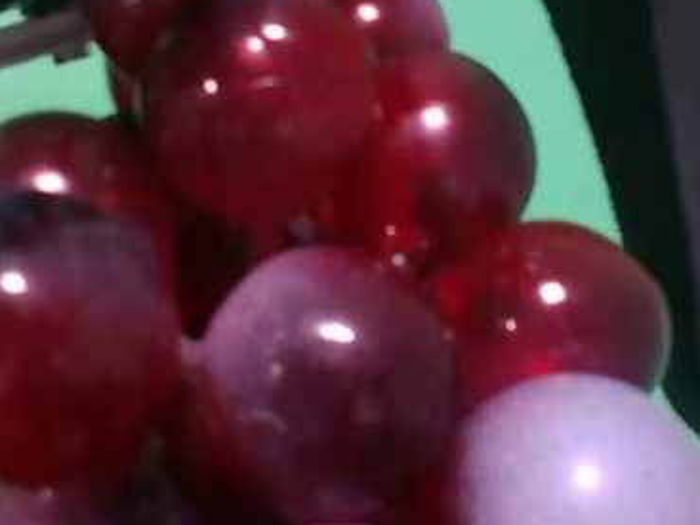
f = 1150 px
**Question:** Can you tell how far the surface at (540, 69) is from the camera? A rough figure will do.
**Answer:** 35 centimeters

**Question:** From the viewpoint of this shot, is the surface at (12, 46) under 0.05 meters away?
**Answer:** no

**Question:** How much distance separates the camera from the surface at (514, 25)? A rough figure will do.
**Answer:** 36 centimeters

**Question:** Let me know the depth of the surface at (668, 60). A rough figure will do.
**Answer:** 12 centimeters

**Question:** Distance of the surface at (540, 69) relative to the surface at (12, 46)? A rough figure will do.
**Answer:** 26 centimeters

